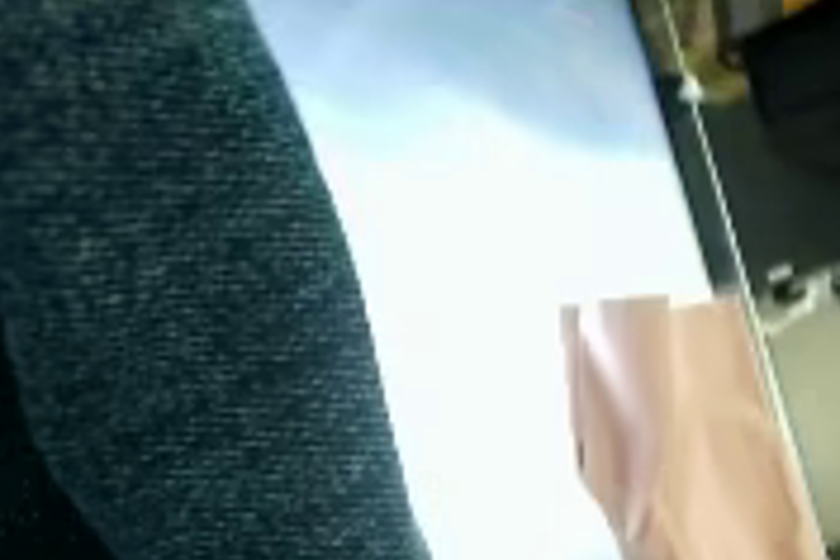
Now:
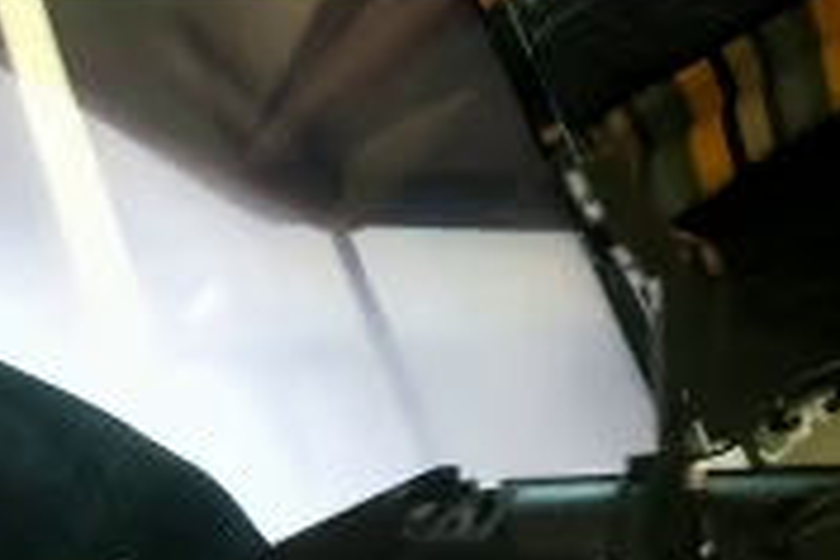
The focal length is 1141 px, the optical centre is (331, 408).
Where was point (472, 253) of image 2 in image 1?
[532, 37]
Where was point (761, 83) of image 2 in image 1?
out of view
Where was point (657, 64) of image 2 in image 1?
out of view
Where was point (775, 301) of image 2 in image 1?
[829, 151]
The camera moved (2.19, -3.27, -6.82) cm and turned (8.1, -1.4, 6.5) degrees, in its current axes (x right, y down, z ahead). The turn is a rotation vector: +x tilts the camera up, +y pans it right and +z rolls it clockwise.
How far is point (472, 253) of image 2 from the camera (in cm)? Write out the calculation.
Same point in image 1: (532, 37)
Lens distortion: small
Corrected for the turn = (532, 37) rotated by (-8.1, 1.4, -6.5) degrees = (520, 186)
Shift in y = 186 - 253 = -67 px
Pixels from centre = 186 - 408 = -222 px
Depth = (focal length × move down - pixels from centre × move ahead) / shift = (1141 × (-3.27) - (-222) × (-6.82)) / (-67) = (-3731.07 - 1514.04) / (-67) = -5245.11 / (-67) = 78.3 cm
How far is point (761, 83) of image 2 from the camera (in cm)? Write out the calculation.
Same point in image 1: out of view, so can't triangulate
Depth by eye ≈ 98.3 cm
